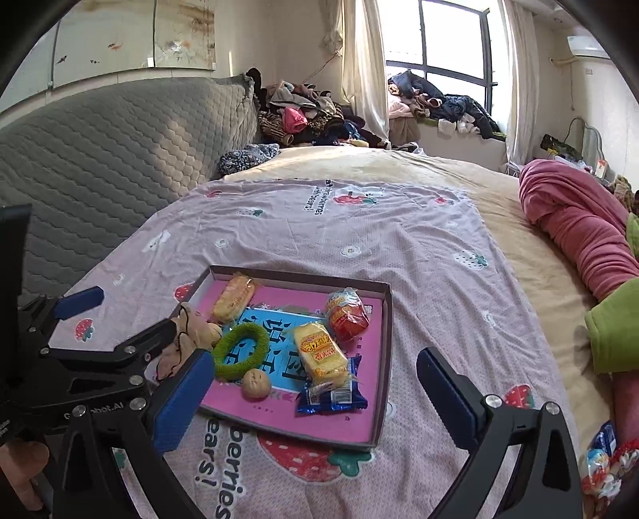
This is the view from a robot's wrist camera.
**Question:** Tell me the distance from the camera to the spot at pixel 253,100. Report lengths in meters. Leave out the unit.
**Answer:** 1.303

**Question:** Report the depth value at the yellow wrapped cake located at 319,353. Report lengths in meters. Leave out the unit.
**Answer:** 0.242

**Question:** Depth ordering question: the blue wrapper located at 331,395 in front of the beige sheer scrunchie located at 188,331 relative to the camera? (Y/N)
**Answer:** Y

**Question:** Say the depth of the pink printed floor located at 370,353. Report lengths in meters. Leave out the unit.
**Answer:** 0.290

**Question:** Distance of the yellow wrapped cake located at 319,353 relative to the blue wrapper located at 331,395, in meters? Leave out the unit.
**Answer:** 0.045

